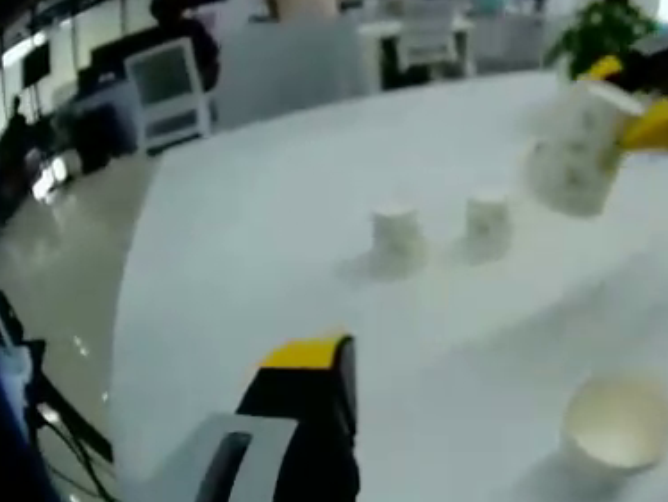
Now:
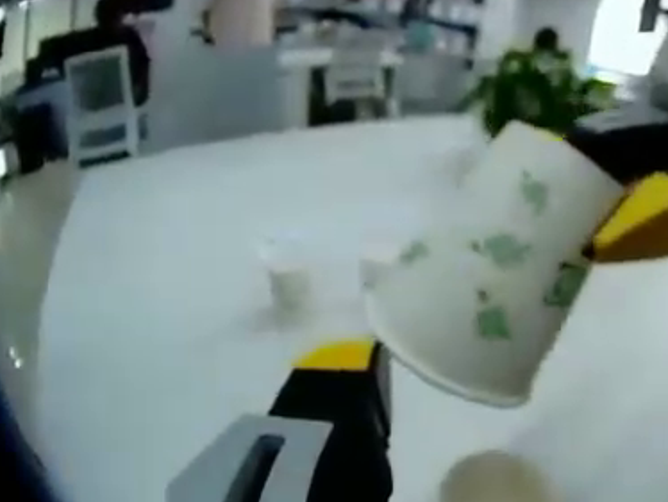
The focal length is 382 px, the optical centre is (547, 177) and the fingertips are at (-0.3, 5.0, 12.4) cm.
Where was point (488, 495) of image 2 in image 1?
[611, 410]
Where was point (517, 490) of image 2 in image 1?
[641, 403]
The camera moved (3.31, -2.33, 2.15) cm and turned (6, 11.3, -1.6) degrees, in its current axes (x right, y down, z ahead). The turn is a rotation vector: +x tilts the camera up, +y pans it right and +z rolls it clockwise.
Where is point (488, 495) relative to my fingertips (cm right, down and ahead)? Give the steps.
Match in image 1: (611, 410)
Lens distortion: too large to triangulate
Depth by eye ≈ 17.0 cm
Right of the camera ≈ -3.6 cm
Down from the camera ≈ 19.3 cm
Offset = (right, down, depth) − fingertips = (-3.6, 19.3, 17.0) − (-0.3, 5.0, 12.4) = (-3.3, 14.3, 4.6) cm
Between the fingers? no
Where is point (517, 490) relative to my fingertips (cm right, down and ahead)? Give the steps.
Match in image 1: (641, 403)
Lens distortion: too large to triangulate
Depth by eye ≈ 17.7 cm
Right of the camera ≈ -1.9 cm
Down from the camera ≈ 19.4 cm
Offset = (right, down, depth) − fingertips = (-1.9, 19.4, 17.7) − (-0.3, 5.0, 12.4) = (-1.6, 14.4, 5.3) cm
Between the fingers? no
